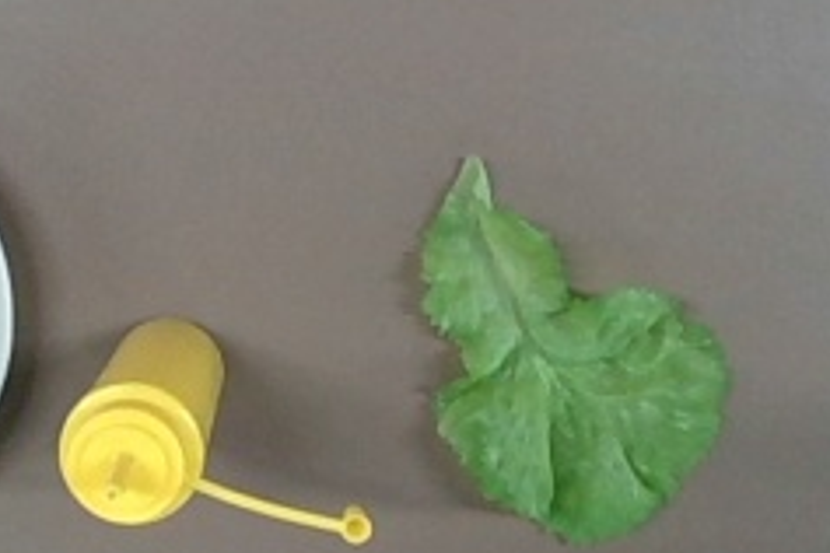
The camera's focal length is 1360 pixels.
### Can you tell how far the leaf located at column 579, row 372 is from the camera, in centimetres?
The depth is 56.5 centimetres.

### The leaf located at column 579, row 372 — how wide is it in reality, in centimetres?
9.0 centimetres

### Estimate the actual length of the leaf located at column 579, row 372. I need it in centimetres.
14.2 centimetres, roughly.

